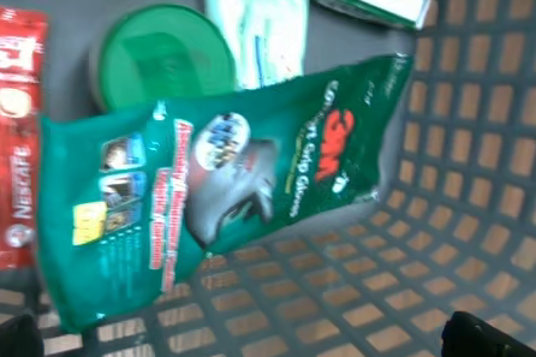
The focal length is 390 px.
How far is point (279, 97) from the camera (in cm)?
21.5
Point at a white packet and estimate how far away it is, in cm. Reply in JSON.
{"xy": [262, 29], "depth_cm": 26.2}
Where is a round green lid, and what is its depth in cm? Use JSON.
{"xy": [159, 59], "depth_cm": 18.2}
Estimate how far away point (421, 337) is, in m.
0.228
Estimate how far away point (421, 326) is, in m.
0.236
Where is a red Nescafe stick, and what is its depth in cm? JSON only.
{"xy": [12, 137], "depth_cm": 22.9}
